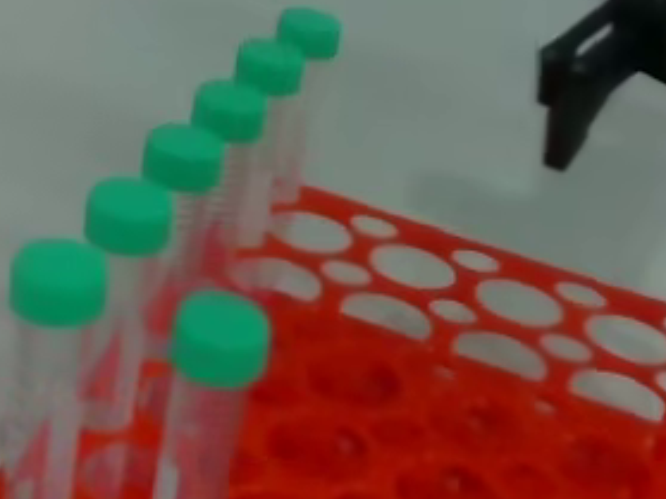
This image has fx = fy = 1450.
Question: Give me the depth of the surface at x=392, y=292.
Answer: roughly 46.3 cm

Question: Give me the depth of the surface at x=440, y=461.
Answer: roughly 39.4 cm

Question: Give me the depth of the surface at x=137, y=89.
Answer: roughly 66.6 cm

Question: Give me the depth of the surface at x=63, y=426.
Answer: roughly 33.1 cm

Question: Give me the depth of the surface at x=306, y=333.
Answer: roughly 44.2 cm

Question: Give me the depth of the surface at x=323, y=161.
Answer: roughly 64.7 cm

